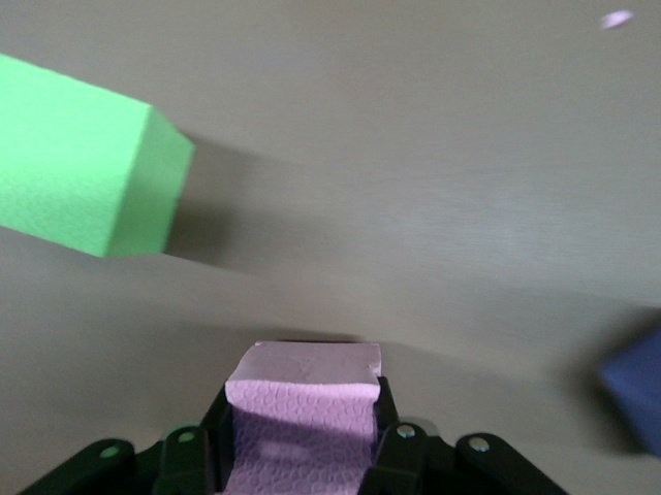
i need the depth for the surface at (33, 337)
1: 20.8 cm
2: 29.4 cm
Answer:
1
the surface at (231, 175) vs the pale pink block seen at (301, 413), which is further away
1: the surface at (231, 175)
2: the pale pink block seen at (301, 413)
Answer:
1
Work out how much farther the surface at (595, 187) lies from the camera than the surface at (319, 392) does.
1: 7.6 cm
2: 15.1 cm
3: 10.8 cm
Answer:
1
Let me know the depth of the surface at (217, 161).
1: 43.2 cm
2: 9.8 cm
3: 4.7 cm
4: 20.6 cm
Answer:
4
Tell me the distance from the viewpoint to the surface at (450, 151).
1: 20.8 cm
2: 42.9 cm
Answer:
1
